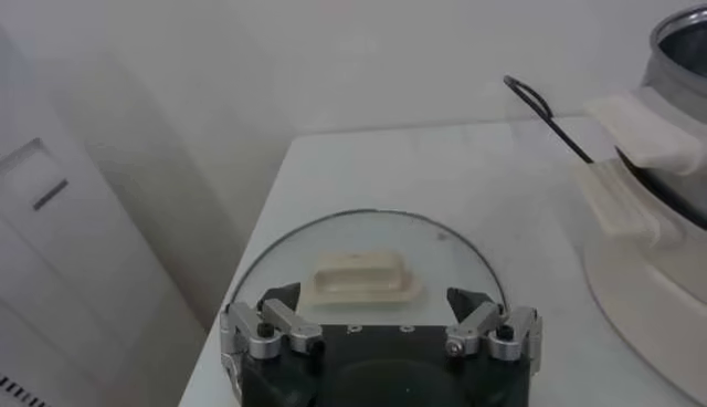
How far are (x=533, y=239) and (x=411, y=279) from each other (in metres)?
0.159

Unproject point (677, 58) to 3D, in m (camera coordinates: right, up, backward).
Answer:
(0.252, 0.115, -0.282)

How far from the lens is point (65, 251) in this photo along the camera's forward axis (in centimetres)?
48.3

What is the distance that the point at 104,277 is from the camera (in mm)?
544

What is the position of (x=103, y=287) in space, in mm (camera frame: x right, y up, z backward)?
(-379, -122, -541)

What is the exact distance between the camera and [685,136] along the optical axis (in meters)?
0.199

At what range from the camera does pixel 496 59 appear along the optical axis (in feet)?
1.797

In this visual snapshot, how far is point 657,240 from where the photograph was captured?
0.746 feet

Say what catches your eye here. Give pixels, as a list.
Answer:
- glass lid [354, 239]

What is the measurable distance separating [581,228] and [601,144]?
0.664 ft

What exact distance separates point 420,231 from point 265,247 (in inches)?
7.31

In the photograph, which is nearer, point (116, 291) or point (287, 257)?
point (287, 257)

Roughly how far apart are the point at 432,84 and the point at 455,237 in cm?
27.9

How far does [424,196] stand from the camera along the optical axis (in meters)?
0.477

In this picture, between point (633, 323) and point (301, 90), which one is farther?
point (301, 90)

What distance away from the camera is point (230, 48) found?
21.88 inches

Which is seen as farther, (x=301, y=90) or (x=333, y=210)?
(x=301, y=90)

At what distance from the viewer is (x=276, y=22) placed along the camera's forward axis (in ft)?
1.740
